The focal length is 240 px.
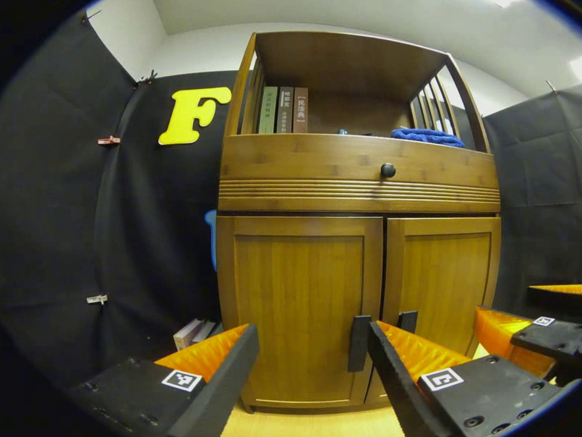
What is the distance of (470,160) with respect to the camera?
340mm

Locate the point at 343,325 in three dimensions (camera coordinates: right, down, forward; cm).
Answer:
(8.7, 21.3, 35.9)

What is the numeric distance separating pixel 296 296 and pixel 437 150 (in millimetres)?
392

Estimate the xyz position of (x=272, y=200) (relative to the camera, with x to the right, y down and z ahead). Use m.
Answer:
(-0.030, -0.032, 0.366)

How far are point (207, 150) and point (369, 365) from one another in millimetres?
902

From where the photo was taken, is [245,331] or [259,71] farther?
[259,71]

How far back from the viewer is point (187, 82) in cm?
81.9

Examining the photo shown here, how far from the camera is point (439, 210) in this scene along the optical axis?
34.2cm

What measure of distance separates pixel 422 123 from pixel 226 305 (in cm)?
90.2

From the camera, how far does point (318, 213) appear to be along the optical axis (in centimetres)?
36.7

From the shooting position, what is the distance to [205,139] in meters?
0.808

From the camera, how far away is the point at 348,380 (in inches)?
13.88

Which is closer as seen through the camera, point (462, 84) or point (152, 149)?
point (462, 84)

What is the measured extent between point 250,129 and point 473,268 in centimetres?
62.6

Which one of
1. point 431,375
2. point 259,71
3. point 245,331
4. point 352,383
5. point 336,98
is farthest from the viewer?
point 336,98

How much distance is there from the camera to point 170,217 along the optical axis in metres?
0.786

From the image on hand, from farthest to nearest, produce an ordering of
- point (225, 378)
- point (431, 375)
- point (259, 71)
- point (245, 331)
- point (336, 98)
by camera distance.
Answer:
point (336, 98)
point (259, 71)
point (245, 331)
point (225, 378)
point (431, 375)

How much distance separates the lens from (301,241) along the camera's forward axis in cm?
36.8

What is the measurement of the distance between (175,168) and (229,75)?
549mm

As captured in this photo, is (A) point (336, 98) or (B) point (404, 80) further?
(A) point (336, 98)

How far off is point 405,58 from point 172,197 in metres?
0.957

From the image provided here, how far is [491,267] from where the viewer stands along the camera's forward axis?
33.5cm

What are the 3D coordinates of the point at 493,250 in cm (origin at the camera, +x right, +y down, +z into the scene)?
(41.3, 7.8, 33.6)
